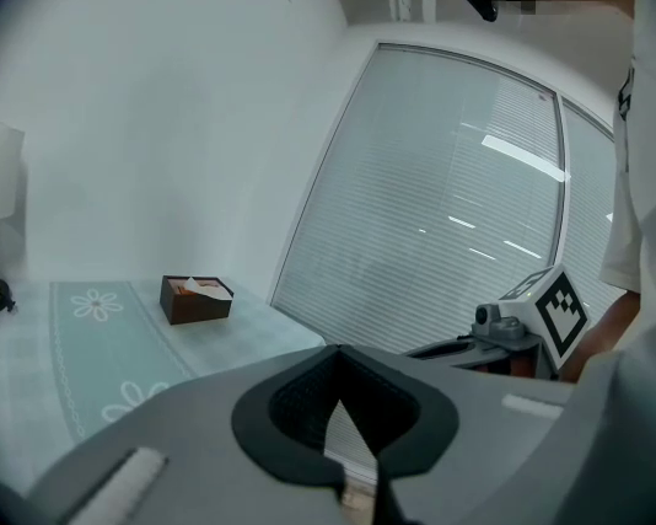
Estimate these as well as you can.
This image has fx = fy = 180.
[request] Is point (x=210, y=142) further away from the camera than point (x=333, y=170)?
[reply] No.
[request] Depth of point (x=337, y=336) from the viewer?
[reply] About 0.72 metres.
[request] Depth ordering question: point (x=313, y=362) in front of point (x=370, y=183) relative to the camera?
[reply] Yes.
[request] What's the range from the camera to point (x=334, y=261)?
[reply] About 0.75 metres.
